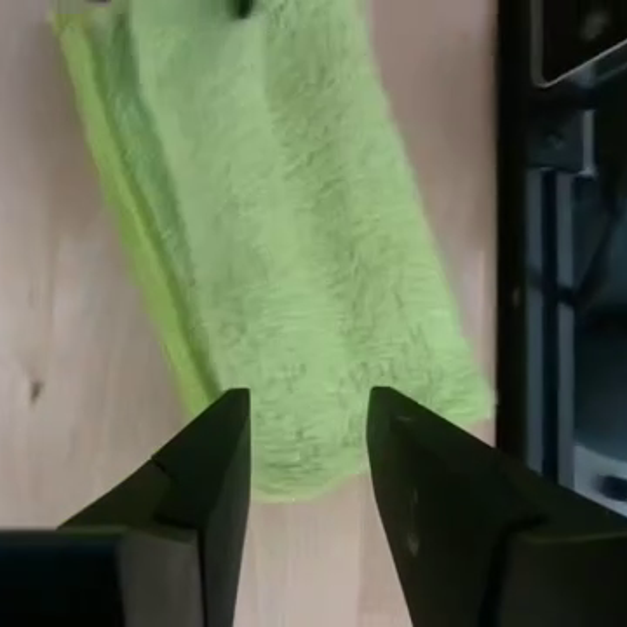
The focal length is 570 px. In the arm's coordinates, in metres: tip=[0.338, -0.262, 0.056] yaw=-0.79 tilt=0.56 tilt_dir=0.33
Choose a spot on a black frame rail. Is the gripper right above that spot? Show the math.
Black frame rail: at (512, 262)
Going straight down, the gripper lands at: (236, 413)
Error right in the image ≈ 0.099 m
Error up in the image ≈ 0.053 m
Image right, in the arm's axes = (cos(yaw), sin(yaw)) = (cos(-0.79), sin(-0.79)) = (0.704, -0.710)
Image up, in the arm's axes = (-sin(yaw), cos(yaw)) = (0.710, 0.704)
Move = error right × image right + error up × image up = 0.099 × (0.704, -0.710) + 0.053 × (0.710, 0.704) = (0.107, -0.033) m
Goal = tip + move = (0.338, -0.262) + (0.107, -0.033) = (0.445, -0.295) m
Length of the move = √(0.107² + (-0.033)²) = 0.112 m
Lined up (within 0.02 m)? 0.112 ≥ 0.02, so no
